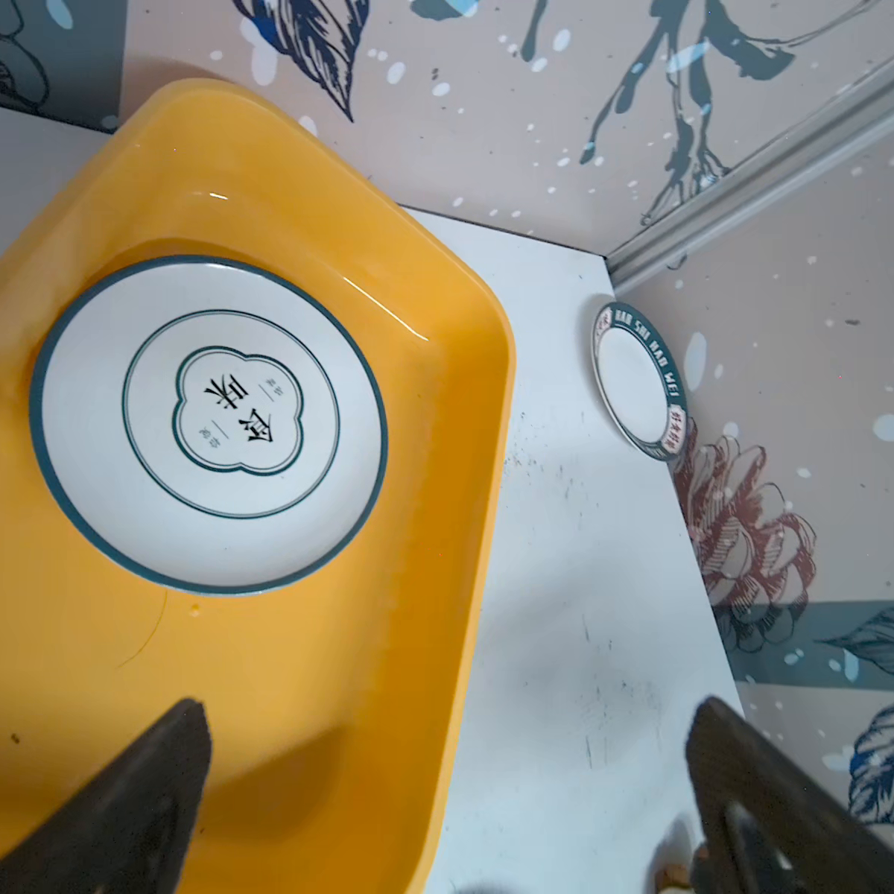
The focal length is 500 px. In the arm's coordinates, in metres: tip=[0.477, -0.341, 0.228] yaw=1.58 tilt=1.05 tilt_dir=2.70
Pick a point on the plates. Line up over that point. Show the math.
Plates: pixel (208, 425)
Going straight down, the gripper lands at: (183, 701)
Gap right in the picture ~ -0.017 m (measured in the arm's xy plane; from this camera angle, the point appears right of the landing spot)
Gap up in the picture ~ 0.126 m
Picture right, in the arm's axes = (cos(yaw), sin(yaw)) = (cos(1.58), sin(1.58)) = (-0.009, 1.000)
Picture up, in the arm's axes = (-sin(yaw), cos(yaw)) = (-1.000, -0.009)
Move = gap right * picture right + gap up * picture up = -0.017 * (-0.009, 1.000) + 0.126 * (-1.000, -0.009) = (-0.126, -0.018) m
Target = tip + move = (0.477, -0.341) + (-0.126, -0.018) = (0.351, -0.359) m
Length of the move = sqrt((-0.126)**2 + (-0.018)**2) = 0.127 m
Lined up before the move (within 0.02 m)? 0.127 >= 0.02, so no
